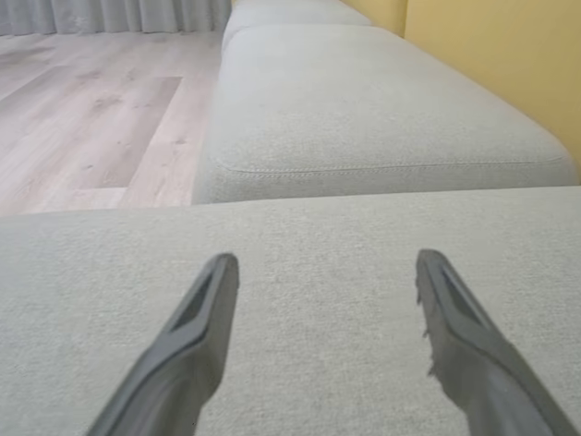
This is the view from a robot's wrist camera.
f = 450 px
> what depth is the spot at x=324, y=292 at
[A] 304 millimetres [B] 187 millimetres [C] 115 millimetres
A
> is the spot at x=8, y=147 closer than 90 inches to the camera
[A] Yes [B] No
A
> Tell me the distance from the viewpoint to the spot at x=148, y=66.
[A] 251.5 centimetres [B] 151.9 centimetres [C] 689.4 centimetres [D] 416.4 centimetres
A
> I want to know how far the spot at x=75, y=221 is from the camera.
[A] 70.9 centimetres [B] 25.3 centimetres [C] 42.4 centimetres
C
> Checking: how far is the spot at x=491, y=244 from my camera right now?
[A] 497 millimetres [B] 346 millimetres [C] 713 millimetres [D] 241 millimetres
B
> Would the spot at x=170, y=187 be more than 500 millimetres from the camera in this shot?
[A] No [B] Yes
B
